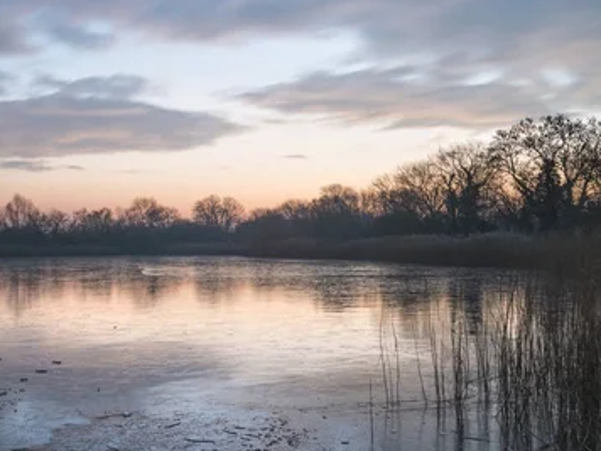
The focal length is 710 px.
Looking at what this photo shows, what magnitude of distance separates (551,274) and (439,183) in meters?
56.4

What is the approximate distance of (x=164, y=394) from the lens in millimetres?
8872

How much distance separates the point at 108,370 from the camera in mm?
10351

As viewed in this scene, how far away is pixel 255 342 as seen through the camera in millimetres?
13042

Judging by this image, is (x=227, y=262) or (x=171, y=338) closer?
(x=171, y=338)

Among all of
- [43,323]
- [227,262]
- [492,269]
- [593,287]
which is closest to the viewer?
[593,287]

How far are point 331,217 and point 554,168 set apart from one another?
35605mm

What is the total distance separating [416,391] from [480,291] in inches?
509

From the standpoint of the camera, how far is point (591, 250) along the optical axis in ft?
24.6

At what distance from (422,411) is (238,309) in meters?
10.9

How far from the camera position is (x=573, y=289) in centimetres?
716

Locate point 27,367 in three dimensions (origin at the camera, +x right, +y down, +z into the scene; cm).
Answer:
(-406, 211, 1057)

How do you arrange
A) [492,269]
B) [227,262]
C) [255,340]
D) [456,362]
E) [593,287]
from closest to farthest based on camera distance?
[593,287], [456,362], [255,340], [492,269], [227,262]

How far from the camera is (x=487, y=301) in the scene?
1739 centimetres

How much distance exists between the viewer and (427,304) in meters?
17.8

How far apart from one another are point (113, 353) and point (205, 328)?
10.9 feet

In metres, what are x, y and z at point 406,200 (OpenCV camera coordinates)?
(9.92, -2.40, 67.67)

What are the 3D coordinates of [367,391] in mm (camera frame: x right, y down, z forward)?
(826, 2058, 9015)

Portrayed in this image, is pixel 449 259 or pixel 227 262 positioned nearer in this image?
pixel 449 259

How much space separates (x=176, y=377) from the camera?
390 inches

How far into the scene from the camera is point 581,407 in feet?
20.5

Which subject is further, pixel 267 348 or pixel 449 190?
pixel 449 190

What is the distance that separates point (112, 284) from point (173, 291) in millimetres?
4646
